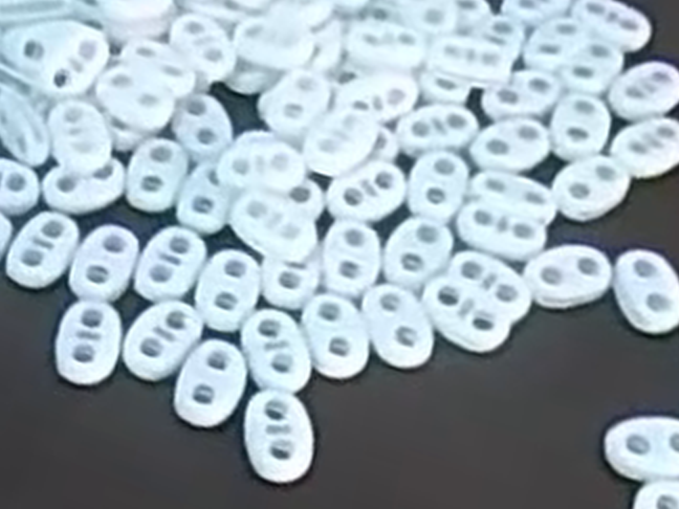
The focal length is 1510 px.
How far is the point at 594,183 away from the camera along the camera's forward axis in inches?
16.32

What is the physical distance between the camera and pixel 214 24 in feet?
1.366

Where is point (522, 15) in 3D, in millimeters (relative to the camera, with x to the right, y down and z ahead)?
(51, -68, 445)

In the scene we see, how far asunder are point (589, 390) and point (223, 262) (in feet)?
0.305

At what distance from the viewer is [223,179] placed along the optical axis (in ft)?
1.284

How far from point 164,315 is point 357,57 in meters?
0.096

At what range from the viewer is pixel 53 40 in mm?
404

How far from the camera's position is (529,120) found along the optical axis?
16.65 inches

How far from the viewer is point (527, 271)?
394 mm

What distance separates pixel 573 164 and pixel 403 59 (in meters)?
0.053

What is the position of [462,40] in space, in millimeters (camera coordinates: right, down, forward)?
(33, -59, 431)

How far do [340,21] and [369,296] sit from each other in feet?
0.277

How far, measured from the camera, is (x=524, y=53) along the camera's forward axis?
1.426 feet

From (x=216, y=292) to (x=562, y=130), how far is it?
4.32 inches

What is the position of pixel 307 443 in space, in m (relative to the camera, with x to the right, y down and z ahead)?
(-0.008, 0.044, 0.356)

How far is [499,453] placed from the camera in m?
0.376

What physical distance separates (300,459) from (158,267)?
61mm

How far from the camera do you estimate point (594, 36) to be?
444 mm
